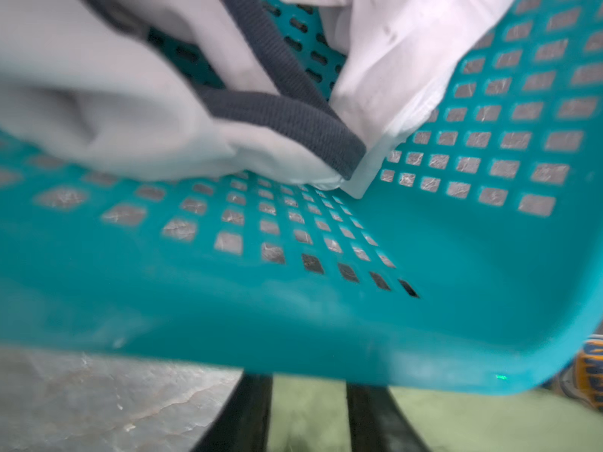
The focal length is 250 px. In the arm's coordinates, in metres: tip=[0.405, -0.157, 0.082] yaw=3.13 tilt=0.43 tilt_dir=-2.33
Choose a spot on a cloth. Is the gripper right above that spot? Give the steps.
Cloth: pixel (406, 41)
Going straight down, the gripper lands at: (274, 288)
Offset right in the picture ~ 0.045 m
Offset up in the picture ~ 0.114 m
Picture right, in the arm's axes = (cos(yaw), sin(yaw)) = (cos(3.13), sin(3.13)) = (-1.000, 0.012)
Picture up, in the arm's axes = (-sin(yaw), cos(yaw)) = (-0.012, -1.000)
Move = offset right * picture right + offset up * picture up = 0.045 * (-1.000, 0.012) + 0.114 * (-0.012, -1.000) = (-0.046, -0.113) m
New position = tip + move = (0.405, -0.157) + (-0.046, -0.113) = (0.359, -0.270) m
Distance to move = sqrt((-0.046)**2 + (-0.113)**2) = 0.122 m
Lined up (within 0.02 m)? 0.122 >= 0.02, so no
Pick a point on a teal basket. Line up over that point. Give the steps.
Teal basket: pixel (524, 195)
Going straight down, the gripper lands at: (274, 288)
Offset right in the picture ~ 0.070 m
Offset up in the picture ~ 0.059 m
Picture right, in the arm's axes = (cos(yaw), sin(yaw)) = (cos(3.13), sin(3.13)) = (-1.000, 0.012)
Picture up, in the arm's axes = (-sin(yaw), cos(yaw)) = (-0.012, -1.000)
Move = offset right * picture right + offset up * picture up = 0.070 * (-1.000, 0.012) + 0.059 * (-0.012, -1.000) = (-0.071, -0.058) m
New position = tip + move = (0.405, -0.157) + (-0.071, -0.058) = (0.334, -0.215) m
Distance to move = sqrt((-0.071)**2 + (-0.058)**2) = 0.092 m
Lined up to begin with (within 0.02 m)? 0.092 >= 0.02, so no
